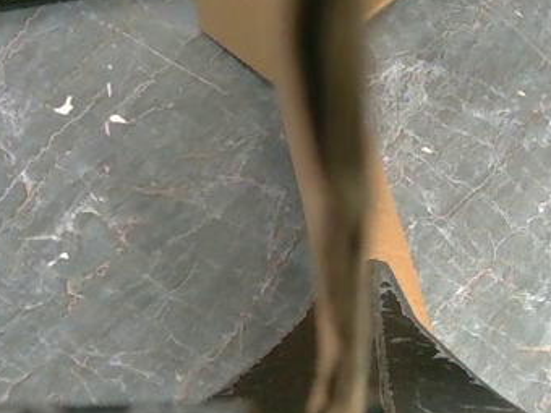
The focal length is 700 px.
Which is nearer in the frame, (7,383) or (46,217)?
(7,383)

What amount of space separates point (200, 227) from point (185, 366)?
65 millimetres

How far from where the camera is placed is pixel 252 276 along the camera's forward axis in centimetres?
33.1

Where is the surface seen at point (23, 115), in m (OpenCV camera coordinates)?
(-0.118, -0.043, 0.349)

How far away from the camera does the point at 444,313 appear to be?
0.334m

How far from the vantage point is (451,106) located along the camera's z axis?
14.94 inches

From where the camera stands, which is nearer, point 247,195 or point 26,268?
point 26,268

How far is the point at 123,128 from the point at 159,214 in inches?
1.89

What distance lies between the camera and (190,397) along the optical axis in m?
0.309

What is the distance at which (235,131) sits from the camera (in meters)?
0.359

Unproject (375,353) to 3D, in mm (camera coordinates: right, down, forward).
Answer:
(14, 20, 94)

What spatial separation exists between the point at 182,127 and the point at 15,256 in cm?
9.7

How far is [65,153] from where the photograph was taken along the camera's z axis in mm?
344

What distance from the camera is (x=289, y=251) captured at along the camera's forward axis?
1.108ft

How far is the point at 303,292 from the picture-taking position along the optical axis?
0.331 m

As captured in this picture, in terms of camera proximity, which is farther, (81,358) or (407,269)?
(407,269)

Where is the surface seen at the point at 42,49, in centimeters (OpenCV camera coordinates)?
(-11.4, -7.8, 36.4)

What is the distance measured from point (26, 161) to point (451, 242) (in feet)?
0.680

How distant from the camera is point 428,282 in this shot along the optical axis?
0.339 m

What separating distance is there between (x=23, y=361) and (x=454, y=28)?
28.4 cm

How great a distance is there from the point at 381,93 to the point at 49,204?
17.6 cm
